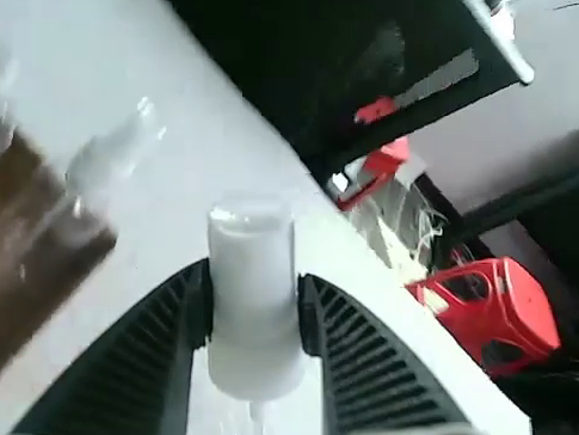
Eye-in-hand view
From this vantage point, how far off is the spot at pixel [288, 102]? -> 649 millimeters
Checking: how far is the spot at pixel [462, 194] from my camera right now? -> 2119 millimeters
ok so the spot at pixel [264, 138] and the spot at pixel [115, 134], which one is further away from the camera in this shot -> the spot at pixel [264, 138]
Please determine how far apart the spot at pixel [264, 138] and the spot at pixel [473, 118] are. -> 1600 millimeters
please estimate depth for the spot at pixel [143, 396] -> 91 millimeters
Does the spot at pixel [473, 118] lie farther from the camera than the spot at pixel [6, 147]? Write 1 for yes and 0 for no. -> 1
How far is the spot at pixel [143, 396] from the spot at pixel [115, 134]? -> 161 millimeters
